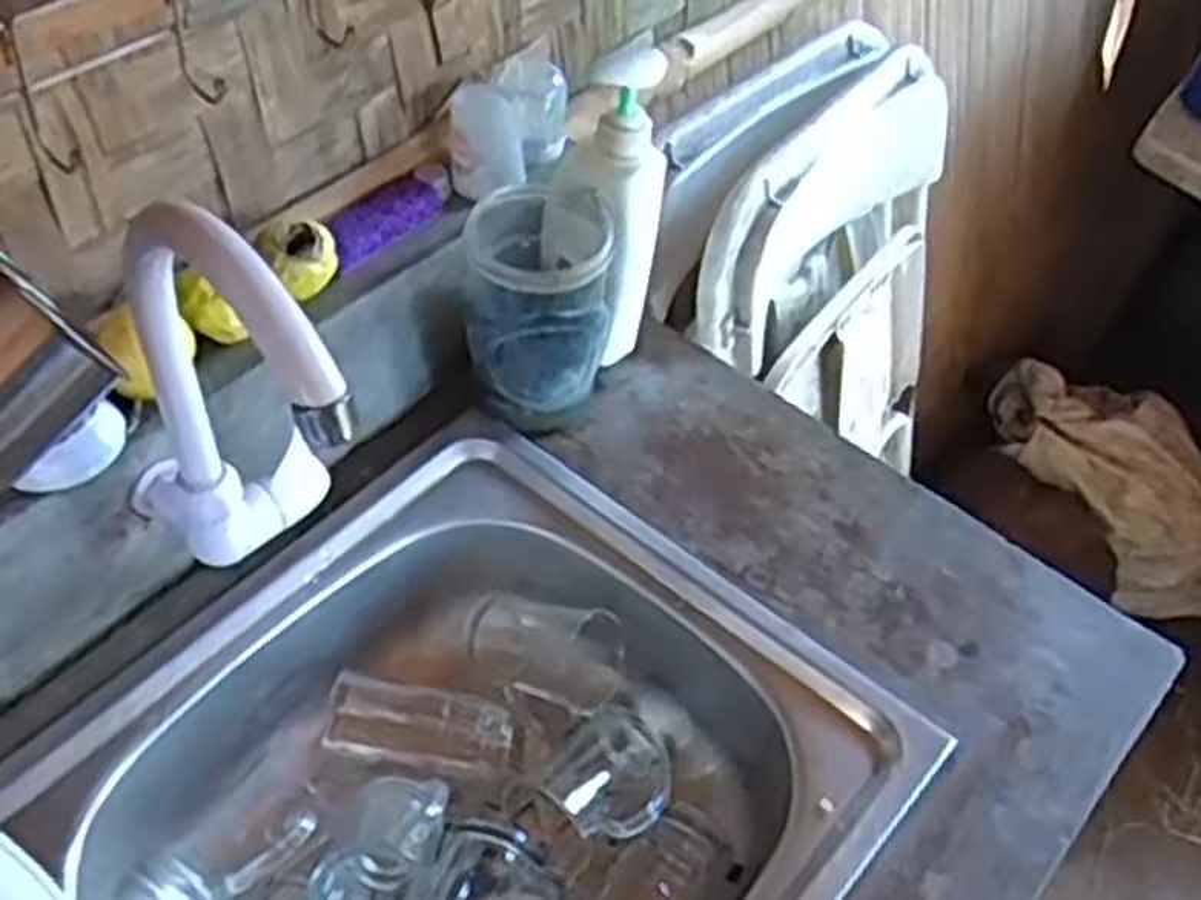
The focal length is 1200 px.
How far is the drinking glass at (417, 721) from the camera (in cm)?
80.0
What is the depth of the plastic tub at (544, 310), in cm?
84.2
